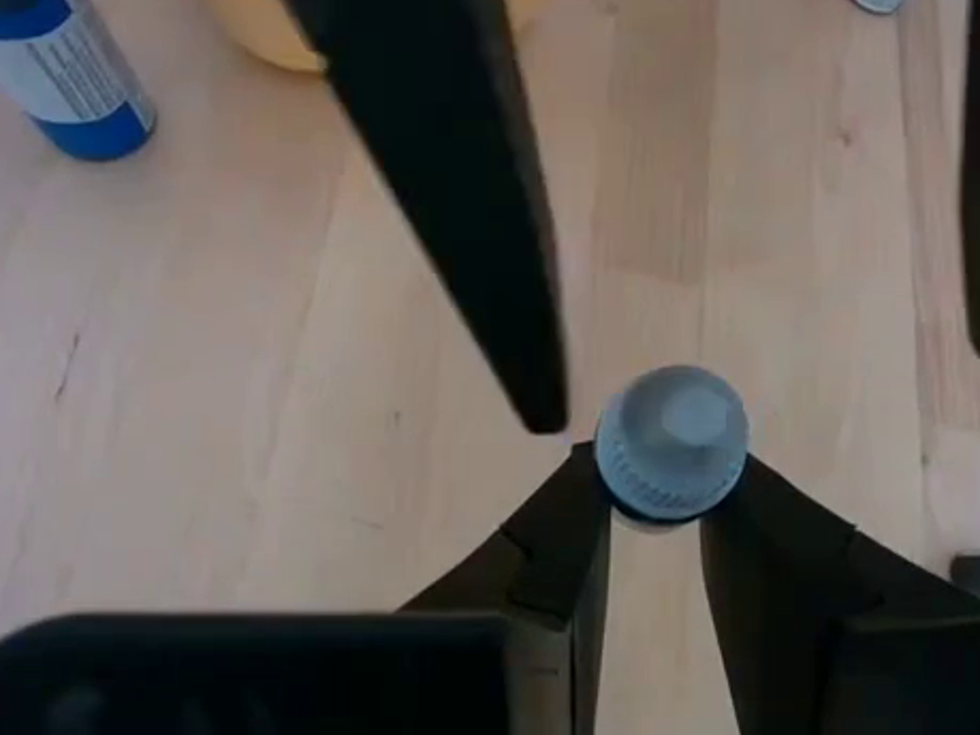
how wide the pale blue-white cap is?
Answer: 0.018 meters.
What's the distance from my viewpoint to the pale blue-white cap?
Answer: 0.075 meters.
